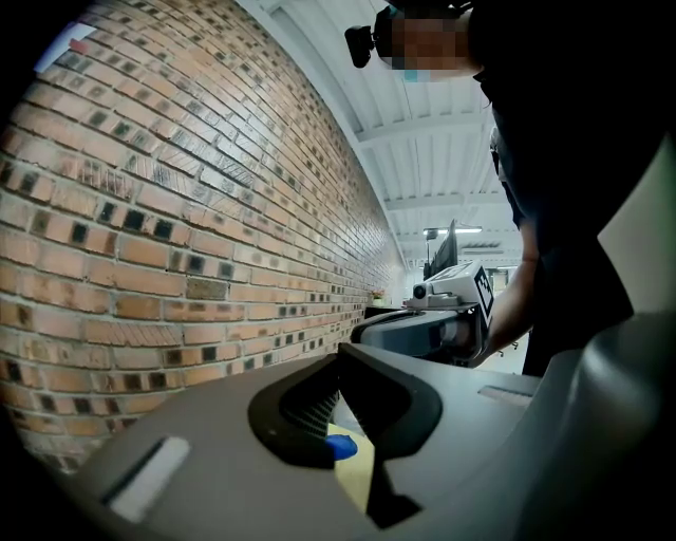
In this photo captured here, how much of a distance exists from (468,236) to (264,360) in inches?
216.46

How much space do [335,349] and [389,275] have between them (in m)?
2.185

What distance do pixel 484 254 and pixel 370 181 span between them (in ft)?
17.123

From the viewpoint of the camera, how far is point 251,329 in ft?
1.578

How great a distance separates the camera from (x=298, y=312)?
0.700 metres

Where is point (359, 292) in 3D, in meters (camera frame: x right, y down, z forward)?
(0.199, 0.226, 1.455)

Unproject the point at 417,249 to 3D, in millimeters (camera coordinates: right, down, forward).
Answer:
(2231, -502, 4185)

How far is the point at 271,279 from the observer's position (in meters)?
0.572

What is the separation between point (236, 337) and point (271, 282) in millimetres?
229

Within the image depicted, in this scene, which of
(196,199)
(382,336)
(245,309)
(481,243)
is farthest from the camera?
(481,243)

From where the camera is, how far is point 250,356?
0.466m

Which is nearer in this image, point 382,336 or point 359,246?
point 382,336

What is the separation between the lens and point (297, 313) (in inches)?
27.27

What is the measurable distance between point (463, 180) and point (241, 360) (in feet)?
11.575

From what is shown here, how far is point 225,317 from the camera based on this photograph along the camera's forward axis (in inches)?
15.89

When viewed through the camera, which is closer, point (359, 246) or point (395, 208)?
point (359, 246)

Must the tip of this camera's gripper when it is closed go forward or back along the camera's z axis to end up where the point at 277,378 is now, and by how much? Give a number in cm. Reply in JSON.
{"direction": "back", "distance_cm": 3.9}

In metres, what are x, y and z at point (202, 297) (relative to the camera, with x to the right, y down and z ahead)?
(-0.363, 0.080, 0.347)

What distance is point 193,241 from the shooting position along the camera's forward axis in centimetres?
32.8

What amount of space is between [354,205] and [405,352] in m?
1.382

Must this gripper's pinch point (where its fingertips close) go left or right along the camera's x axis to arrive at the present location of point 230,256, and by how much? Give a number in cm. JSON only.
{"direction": "left", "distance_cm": 33.1}

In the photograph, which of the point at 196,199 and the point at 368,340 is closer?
the point at 368,340

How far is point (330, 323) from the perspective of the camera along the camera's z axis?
95.4 centimetres

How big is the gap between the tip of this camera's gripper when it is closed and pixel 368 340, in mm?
14

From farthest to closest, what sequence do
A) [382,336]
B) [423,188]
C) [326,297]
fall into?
[423,188], [326,297], [382,336]

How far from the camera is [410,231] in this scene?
422.4 centimetres

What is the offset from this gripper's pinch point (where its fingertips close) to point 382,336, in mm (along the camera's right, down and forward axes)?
(25, -2, 1)
